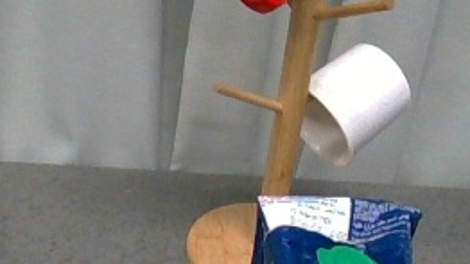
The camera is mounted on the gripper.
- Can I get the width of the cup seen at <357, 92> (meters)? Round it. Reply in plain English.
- Edge to edge, the cup seen at <357, 92> spans 0.06m.
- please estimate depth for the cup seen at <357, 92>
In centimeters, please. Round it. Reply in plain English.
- Measured from the camera, the cup seen at <357, 92> is 51cm away.
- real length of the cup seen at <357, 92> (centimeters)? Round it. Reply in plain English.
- The true length of the cup seen at <357, 92>, not its pixel size, is 9cm.
